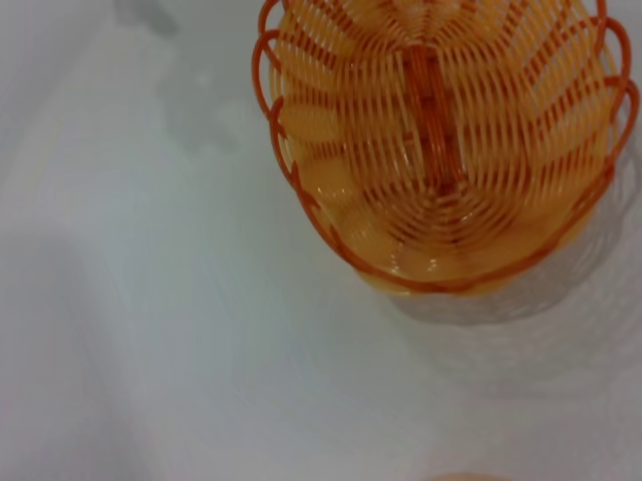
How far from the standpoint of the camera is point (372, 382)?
0.249 meters

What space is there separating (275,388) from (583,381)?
122 mm

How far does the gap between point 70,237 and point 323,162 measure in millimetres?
136

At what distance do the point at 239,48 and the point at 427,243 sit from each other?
16.6 cm

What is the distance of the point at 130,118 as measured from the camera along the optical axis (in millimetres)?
325

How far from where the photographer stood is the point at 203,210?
29.5 centimetres

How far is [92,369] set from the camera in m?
0.268

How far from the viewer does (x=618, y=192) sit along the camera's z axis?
26.8 centimetres

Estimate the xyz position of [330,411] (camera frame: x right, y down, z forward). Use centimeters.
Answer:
(0.1, 6.9, 24.7)

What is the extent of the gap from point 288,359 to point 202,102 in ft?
0.487

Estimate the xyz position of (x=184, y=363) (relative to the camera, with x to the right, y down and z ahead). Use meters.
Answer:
(-0.062, 0.052, 0.264)

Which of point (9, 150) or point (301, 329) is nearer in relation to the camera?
point (301, 329)

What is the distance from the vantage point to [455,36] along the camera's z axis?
0.281m

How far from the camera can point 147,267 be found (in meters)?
0.286

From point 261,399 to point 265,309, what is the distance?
0.128 ft

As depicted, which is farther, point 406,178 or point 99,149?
point 99,149

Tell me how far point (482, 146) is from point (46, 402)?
0.216 metres

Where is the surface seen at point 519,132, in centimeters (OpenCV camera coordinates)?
(8.0, -4.6, 25.7)

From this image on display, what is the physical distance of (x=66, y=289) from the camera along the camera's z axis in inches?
11.30

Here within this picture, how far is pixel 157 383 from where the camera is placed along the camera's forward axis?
0.858 feet
